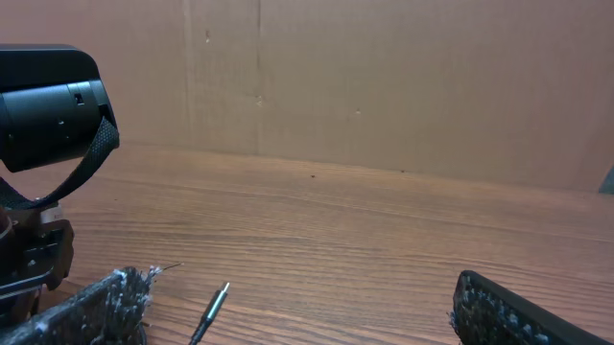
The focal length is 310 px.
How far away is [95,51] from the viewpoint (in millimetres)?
613

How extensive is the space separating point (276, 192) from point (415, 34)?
0.353 meters

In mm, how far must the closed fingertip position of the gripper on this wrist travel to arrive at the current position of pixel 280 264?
280

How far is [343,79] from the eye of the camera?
0.568m

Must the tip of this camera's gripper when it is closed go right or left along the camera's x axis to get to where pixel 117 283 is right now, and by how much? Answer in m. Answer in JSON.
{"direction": "left", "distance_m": 0.050}

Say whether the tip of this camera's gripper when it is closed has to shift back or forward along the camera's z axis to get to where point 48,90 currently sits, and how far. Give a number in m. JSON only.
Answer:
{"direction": "forward", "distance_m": 0.074}

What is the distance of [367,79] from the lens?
1.844 ft

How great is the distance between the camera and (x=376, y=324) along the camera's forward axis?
296 millimetres

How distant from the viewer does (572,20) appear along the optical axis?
48.3cm

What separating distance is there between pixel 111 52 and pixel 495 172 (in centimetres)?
78.3

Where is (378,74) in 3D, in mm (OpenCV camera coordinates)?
(132, -173, 556)

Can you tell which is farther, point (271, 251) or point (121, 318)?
point (271, 251)

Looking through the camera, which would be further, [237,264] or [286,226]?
[286,226]

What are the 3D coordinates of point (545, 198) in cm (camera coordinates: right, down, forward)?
(42.4, 4.9, 54.3)

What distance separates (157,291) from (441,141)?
52.2 cm

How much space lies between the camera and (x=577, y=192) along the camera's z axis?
573 millimetres

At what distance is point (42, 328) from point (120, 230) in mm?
394

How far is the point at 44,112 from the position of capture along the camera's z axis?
16.7cm

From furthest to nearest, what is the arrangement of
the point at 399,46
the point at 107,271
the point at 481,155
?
1. the point at 481,155
2. the point at 399,46
3. the point at 107,271

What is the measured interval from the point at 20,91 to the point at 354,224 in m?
0.374

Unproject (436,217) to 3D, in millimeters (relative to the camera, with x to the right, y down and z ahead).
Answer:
(200, 70, 472)

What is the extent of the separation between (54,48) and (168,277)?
245 mm

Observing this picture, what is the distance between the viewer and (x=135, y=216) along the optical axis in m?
0.433

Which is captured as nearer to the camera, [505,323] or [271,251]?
[505,323]

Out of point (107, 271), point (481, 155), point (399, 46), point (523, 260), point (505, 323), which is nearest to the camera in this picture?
point (505, 323)

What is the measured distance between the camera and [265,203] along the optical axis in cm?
48.0

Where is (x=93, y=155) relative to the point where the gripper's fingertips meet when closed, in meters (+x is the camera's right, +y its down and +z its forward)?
(-0.127, -0.044, 0.092)
